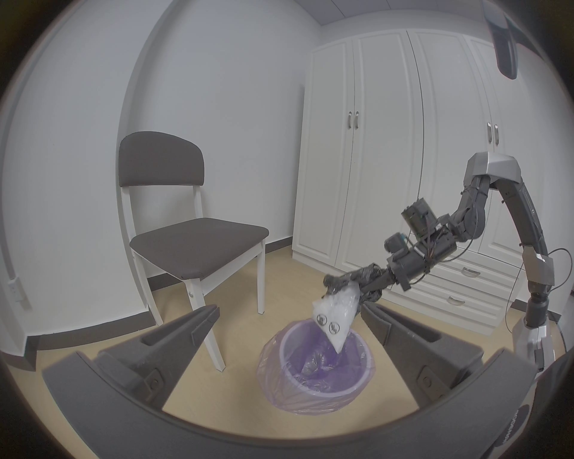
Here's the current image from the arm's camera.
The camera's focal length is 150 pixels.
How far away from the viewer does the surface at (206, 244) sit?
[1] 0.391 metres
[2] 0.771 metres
[1] 0.391 metres
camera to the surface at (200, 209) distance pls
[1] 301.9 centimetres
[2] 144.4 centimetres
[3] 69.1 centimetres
[3] 69.1 centimetres
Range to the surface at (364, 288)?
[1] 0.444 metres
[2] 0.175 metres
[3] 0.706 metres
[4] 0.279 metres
[4] 0.279 metres
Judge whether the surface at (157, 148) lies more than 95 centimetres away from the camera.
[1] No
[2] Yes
[1] No
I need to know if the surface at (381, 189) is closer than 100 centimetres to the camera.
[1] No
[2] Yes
[2] Yes
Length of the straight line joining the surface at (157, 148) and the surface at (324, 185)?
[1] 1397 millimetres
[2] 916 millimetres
[2] 916 millimetres
